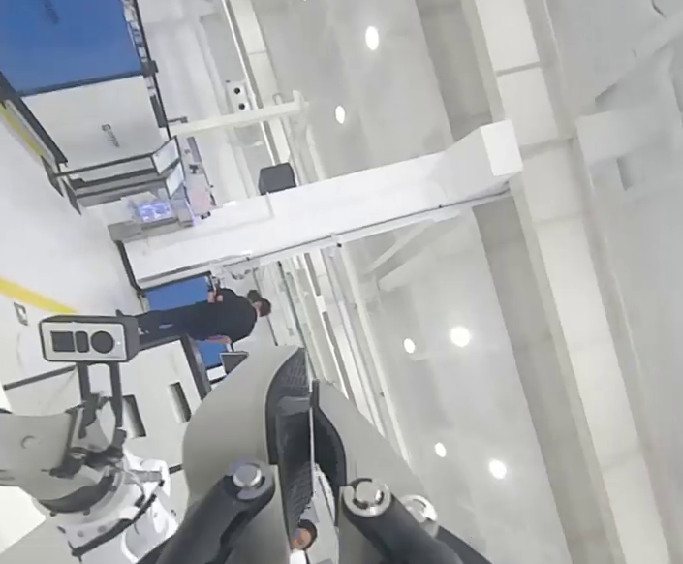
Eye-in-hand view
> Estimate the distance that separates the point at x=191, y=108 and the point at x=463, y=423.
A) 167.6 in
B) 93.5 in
A
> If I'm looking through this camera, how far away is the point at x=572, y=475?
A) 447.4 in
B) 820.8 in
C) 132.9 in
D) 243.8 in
C
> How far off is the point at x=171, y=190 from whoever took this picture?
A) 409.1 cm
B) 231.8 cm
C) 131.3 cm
A
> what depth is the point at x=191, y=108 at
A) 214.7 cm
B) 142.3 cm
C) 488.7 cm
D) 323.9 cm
C
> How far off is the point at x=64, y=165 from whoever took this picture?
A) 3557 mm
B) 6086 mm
A
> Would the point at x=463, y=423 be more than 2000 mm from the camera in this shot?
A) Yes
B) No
A
